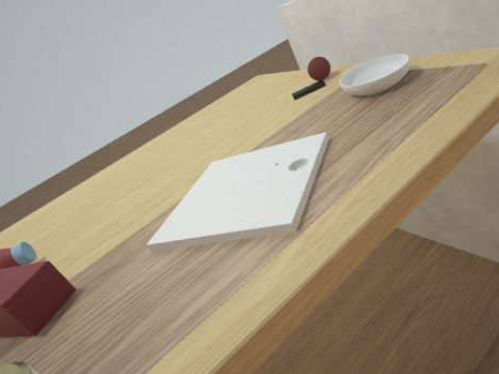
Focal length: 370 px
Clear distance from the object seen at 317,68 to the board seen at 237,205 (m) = 0.244
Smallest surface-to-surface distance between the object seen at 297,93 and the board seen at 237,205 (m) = 0.193
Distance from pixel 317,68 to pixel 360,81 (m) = 0.114
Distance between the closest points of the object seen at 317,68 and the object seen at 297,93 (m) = 0.012
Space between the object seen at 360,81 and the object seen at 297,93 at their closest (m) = 0.075
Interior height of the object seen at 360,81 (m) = 0.022
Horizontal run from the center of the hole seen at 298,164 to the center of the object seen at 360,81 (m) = 0.221
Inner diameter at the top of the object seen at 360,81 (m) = 0.099
